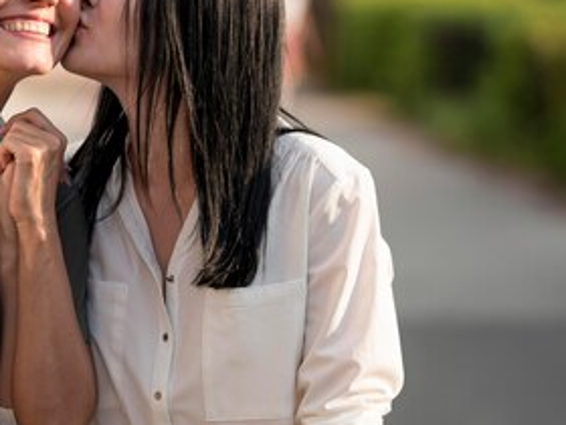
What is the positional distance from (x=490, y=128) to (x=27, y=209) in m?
17.2

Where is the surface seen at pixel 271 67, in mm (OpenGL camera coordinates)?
(-14, 182, -2725)

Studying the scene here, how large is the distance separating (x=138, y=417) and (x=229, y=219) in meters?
0.28

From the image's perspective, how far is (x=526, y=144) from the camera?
18552 millimetres

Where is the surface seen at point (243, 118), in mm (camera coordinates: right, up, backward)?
(-49, 118, -2715)

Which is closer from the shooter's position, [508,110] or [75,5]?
[75,5]

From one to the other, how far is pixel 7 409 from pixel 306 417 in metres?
0.42

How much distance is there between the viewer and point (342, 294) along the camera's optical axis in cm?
264

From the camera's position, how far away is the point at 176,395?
2.69 metres

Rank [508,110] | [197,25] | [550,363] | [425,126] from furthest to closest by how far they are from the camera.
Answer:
[425,126], [508,110], [550,363], [197,25]

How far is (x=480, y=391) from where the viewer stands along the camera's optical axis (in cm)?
894

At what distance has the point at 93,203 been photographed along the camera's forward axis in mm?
2853

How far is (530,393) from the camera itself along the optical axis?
351 inches

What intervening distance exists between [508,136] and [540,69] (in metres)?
1.40

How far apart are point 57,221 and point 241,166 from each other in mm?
262

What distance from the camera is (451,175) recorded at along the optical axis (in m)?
17.9

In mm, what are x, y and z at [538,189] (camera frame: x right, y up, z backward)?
(1979, 180, -16902)

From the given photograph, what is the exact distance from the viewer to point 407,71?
2441cm

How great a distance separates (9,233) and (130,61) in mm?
269

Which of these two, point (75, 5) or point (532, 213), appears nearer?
point (75, 5)

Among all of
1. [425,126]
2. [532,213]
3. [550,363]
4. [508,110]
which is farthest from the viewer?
[425,126]

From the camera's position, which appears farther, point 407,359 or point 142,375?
point 407,359

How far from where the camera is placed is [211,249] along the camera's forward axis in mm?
2658
